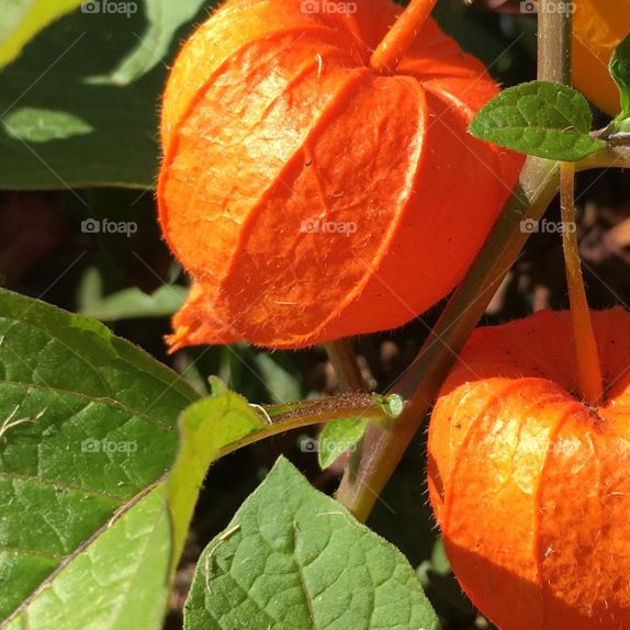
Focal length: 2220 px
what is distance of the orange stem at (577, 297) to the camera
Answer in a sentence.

As far as I can tell, the orange stem at (577, 297) is 29.2 cm from the camera.

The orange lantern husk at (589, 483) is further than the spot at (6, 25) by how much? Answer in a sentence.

Taking the spot at (6, 25) as the reference, the orange lantern husk at (589, 483) is farther away by 6.0 cm.

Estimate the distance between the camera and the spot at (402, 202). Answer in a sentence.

Measured from the camera, the spot at (402, 202) is 27.7 cm away.

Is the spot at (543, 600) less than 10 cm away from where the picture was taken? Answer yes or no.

no

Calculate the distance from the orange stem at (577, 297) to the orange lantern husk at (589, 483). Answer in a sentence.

From the orange stem at (577, 297) to the orange lantern husk at (589, 483) it is 2.7 cm.

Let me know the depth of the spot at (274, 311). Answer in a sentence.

The spot at (274, 311) is at a depth of 28.2 cm.

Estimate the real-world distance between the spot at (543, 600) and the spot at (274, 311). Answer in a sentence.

The spot at (543, 600) and the spot at (274, 311) are 5.0 cm apart.

